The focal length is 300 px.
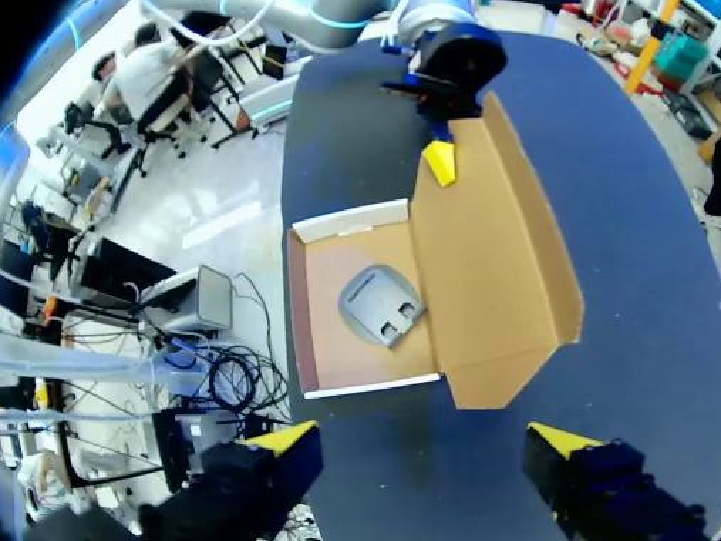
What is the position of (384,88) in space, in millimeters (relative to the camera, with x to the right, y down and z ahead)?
(14, -176, 249)

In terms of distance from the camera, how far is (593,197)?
0.32m

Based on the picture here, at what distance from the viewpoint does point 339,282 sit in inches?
14.24

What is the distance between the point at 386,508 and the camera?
10.31 inches

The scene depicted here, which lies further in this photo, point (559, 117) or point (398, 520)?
point (559, 117)

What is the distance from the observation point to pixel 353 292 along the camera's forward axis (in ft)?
1.11

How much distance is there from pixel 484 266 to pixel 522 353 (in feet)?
0.24

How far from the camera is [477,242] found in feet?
0.72

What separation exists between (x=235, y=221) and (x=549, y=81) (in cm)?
146.1

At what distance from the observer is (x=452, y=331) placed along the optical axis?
0.25m

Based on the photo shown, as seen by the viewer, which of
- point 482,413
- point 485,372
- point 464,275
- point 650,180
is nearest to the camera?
point 485,372

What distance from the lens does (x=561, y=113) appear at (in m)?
0.38

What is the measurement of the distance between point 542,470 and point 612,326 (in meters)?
0.30

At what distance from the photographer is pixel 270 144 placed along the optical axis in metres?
1.62

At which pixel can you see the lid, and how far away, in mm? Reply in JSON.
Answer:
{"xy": [498, 248], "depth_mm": 194}

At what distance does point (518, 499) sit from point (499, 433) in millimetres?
90

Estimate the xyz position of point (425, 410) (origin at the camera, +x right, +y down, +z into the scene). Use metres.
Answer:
(0.067, 0.150, 0.290)

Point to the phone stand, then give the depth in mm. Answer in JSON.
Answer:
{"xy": [381, 306], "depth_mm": 318}

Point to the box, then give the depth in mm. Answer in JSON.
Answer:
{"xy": [314, 306], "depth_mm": 361}

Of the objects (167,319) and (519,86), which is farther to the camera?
(167,319)
